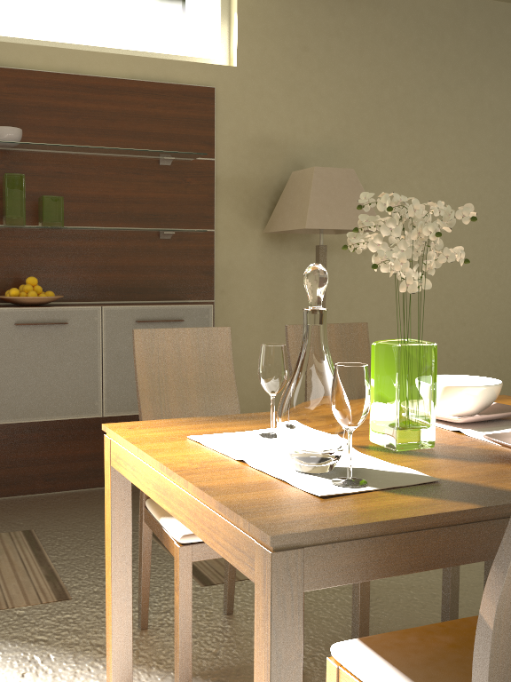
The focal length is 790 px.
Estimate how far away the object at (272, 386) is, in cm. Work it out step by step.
Opposite edges: (273, 344), (273, 438)
Real size ≈ 23.6 cm
Apparent size = 438 - 344 = 94 px
Depth = focal length * real size / apparent size = 790 * 23.6 / 94 = 198.3 cm
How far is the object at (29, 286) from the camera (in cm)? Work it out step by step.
Opposite edges: (4, 294), (54, 293)
Real size ≈ 25.4 cm
Apparent size = sqrt((54 - 4)^2 + (294 - 293)^2) = 50 px
Depth = focal length * real size / apparent size = 790 * 25.4 / 50 = 401.3 cm
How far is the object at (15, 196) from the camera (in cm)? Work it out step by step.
Opposite edges: (14, 173), (14, 225)
Real size ≈ 26.3 cm
Apparent size = 225 - 173 = 52 px
Depth = focal length * real size / apparent size = 790 * 26.3 / 52 = 399.6 cm
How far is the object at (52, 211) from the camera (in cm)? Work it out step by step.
Opposite edges: (50, 195), (50, 226)
Real size ≈ 16.1 cm
Apparent size = 226 - 195 = 31 px
Depth = focal length * real size / apparent size = 790 * 16.1 / 31 = 410.3 cm
